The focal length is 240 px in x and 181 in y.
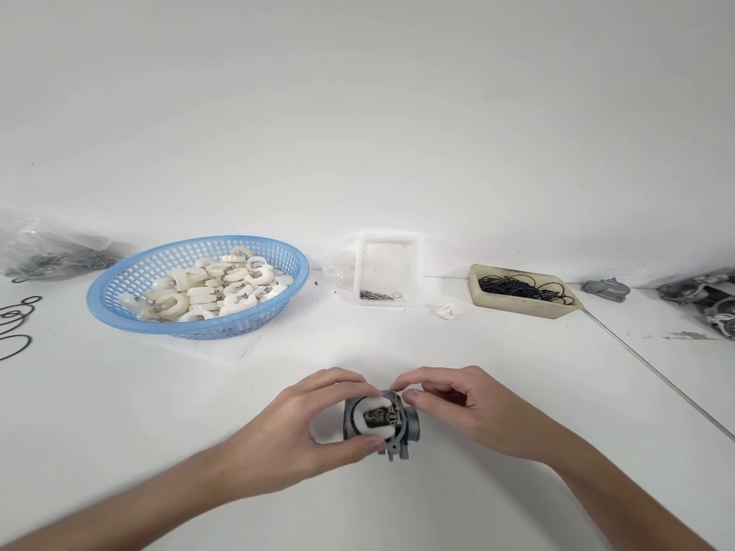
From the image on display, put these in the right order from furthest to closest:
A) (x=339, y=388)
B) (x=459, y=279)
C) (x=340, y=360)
(x=459, y=279) > (x=340, y=360) > (x=339, y=388)

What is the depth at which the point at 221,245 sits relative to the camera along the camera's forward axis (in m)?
0.451

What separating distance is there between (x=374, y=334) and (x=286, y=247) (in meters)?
0.251

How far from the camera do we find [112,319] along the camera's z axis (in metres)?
0.251

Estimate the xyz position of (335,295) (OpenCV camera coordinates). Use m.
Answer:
(-0.061, 0.051, 0.463)

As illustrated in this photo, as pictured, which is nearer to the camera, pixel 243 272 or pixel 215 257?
pixel 243 272

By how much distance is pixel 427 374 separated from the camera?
0.237m

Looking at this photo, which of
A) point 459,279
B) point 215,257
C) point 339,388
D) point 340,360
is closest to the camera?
point 339,388

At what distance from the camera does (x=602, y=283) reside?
21.45 inches

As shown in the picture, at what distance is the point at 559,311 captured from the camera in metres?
0.447

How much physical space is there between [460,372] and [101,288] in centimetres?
44.7

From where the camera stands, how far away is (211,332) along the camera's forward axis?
0.303 metres

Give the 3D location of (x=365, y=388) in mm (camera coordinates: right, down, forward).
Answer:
(-2, 145, 237)

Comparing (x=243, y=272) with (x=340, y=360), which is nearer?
(x=340, y=360)

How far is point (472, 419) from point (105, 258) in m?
0.708

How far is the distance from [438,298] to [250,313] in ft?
1.133

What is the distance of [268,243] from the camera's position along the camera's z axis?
44.9cm

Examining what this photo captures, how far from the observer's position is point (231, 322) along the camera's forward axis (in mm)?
291

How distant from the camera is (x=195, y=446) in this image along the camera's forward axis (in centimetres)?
22.3

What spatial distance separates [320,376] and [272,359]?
0.417 feet

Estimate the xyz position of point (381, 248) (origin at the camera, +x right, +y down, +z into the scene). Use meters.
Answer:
(0.027, -0.070, 0.472)

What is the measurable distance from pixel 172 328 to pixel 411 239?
1.308 ft

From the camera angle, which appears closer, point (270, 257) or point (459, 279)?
point (270, 257)
